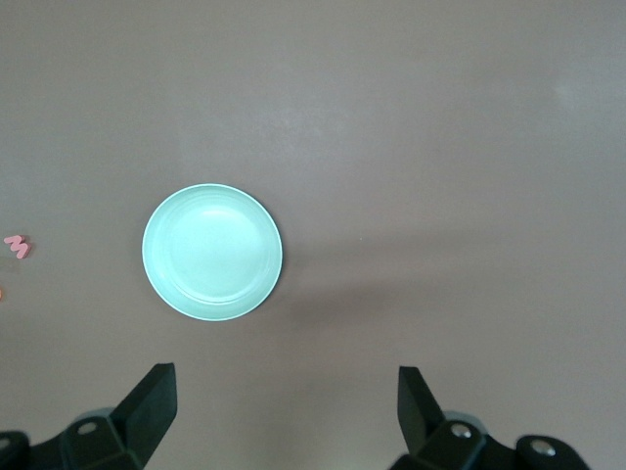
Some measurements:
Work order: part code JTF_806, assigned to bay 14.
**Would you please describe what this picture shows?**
A mint-green plate rests on a plain greyish surface, with a small pink letter-shaped piece at the left and two black gripper fingers at the bottom.

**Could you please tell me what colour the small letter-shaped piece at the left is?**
Pink

**Estimate how far from the lens the green plate at (212, 251) is.**
0.560 metres.

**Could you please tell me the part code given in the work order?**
The part code is JTF_806.

**How far back from the point at (122, 419) is the point at (436, 305) along the optical axis?**
0.463 metres.

**What is the distance between the camera and the point at (550, 329)?**
0.582 metres.

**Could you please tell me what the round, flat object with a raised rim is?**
It is a plate.

